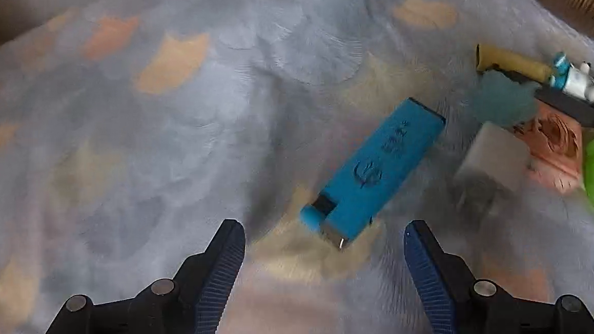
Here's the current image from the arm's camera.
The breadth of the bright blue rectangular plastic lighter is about two centimetres.
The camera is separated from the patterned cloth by sixteen centimetres.
